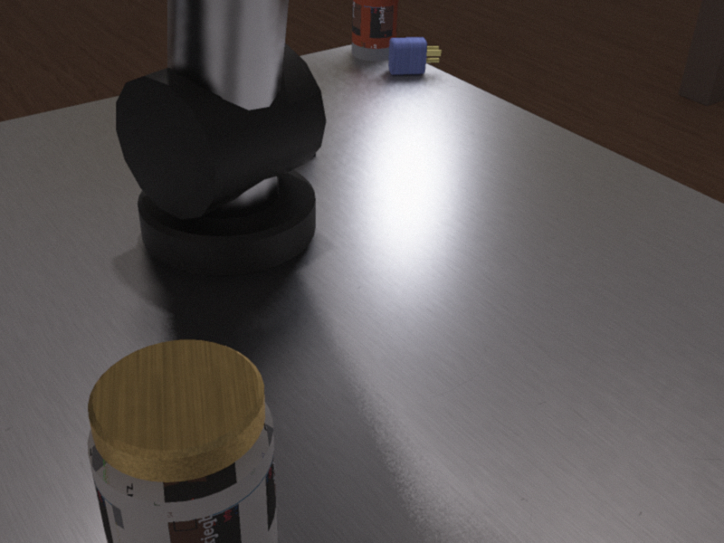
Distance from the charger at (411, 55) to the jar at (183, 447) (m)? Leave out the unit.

0.750

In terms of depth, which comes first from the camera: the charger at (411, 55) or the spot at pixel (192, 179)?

spot at pixel (192, 179)

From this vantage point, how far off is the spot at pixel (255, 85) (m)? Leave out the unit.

0.571

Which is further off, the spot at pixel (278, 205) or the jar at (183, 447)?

spot at pixel (278, 205)

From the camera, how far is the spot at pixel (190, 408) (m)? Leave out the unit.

0.294

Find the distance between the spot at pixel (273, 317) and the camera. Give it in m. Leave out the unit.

0.585

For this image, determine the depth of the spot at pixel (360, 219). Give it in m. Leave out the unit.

0.699

